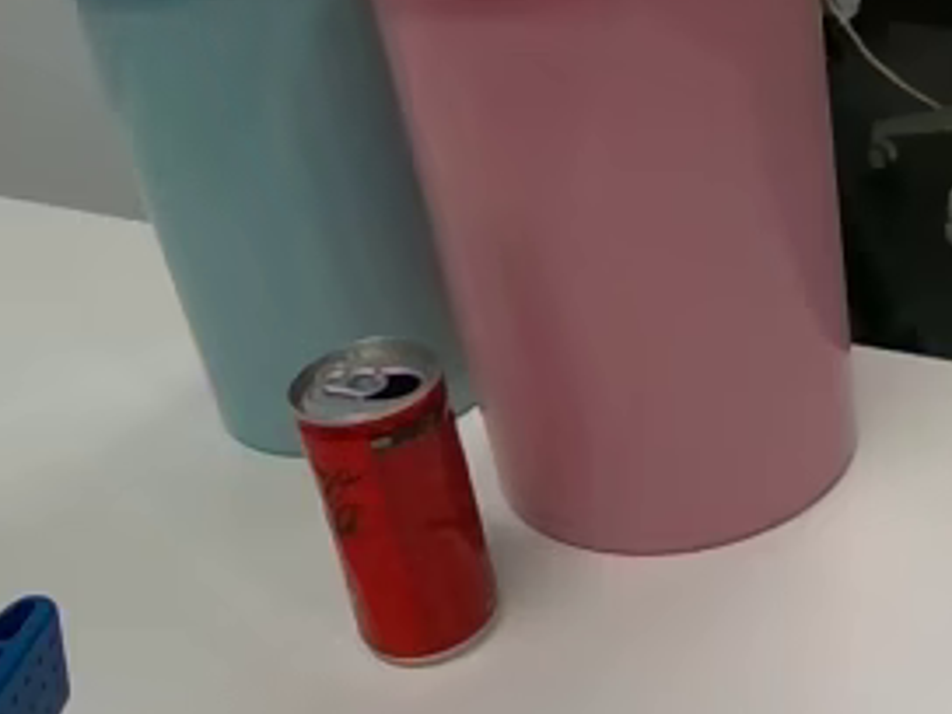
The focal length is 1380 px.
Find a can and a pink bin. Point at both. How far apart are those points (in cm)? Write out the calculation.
Can: pixel (400, 498), depth ≈ 44.9 cm
Pink bin: pixel (624, 194), depth ≈ 44.5 cm
Difference across the image ≈ 12.3 cm
Depth difference = 44.9 - 44.5 = 0.4 cm
Total distance = √(difference across the image² + depth difference²) = √(12.3² + 0.4²) = 12.3 cm
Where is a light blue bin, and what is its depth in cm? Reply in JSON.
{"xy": [267, 141], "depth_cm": 54.9}
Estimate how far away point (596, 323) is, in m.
0.469
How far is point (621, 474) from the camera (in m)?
0.497
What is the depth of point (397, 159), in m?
0.572
